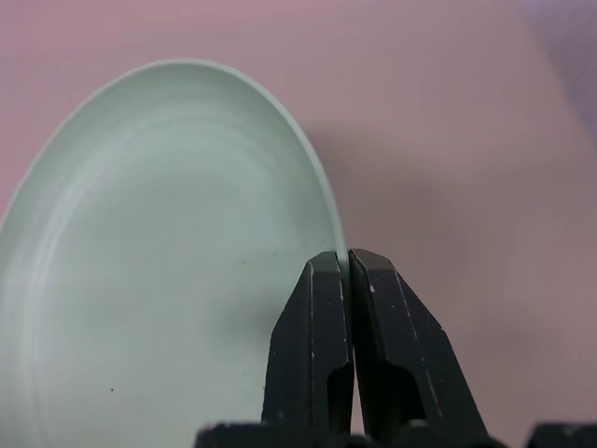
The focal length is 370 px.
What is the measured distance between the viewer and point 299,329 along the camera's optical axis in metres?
0.07

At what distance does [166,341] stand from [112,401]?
1.54 inches

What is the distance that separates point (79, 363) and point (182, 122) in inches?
4.57

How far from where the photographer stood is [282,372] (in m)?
0.06

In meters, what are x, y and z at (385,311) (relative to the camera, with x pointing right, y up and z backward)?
(0.018, -0.017, -0.072)

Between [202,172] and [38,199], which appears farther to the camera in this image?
[38,199]

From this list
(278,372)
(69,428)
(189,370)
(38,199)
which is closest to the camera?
(278,372)

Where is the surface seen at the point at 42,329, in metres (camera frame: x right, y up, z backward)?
(-0.124, -0.052, -0.180)

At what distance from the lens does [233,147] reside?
0.14m

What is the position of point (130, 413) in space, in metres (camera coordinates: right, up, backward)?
(-0.064, -0.074, -0.142)

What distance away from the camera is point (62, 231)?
186mm

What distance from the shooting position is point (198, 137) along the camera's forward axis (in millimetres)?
150

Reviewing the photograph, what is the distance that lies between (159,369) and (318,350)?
9.7 cm

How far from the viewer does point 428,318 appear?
74 mm

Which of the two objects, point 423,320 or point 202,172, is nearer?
point 423,320

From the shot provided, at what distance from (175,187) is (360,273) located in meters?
0.10

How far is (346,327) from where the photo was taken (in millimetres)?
68

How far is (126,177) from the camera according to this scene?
0.553 feet

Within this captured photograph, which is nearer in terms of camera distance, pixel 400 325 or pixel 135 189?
pixel 400 325

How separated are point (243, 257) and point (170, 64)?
89 mm

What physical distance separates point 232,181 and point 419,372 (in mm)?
98

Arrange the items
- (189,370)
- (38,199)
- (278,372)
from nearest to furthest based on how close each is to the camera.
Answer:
1. (278,372)
2. (189,370)
3. (38,199)

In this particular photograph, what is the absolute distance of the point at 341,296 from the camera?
0.07 meters
